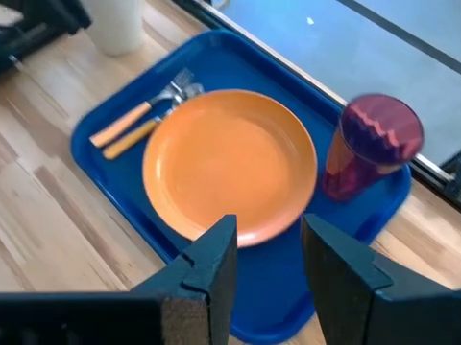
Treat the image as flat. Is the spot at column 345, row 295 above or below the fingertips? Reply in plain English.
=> In the image, the spot at column 345, row 295 is below the fingertips.
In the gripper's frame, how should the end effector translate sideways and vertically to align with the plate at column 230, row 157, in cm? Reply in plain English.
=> The alignment correction needed for the plate at column 230, row 157 in the gripper's own frame is 3.2 centimeters to the left and 9.2 centimeters down.
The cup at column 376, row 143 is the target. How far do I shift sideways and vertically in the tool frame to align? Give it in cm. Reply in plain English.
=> To center the cup at column 376, row 143 on the tool axis, the gripper moves 12.9 centimeters to the right and 2.9 centimeters down.
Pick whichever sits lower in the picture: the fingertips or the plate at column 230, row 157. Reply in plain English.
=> In the picture, the fingertips appear lower than the plate at column 230, row 157.
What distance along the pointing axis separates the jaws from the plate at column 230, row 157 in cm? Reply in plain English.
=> Ignoring sideways offset, the plate at column 230, row 157 is ahead of the fingertips along the tool axis by 36.7 centimeters.
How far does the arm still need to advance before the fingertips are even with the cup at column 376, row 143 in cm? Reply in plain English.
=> The axial distance from the jaws to the cup at column 376, row 143 is 22.2 centimeters.
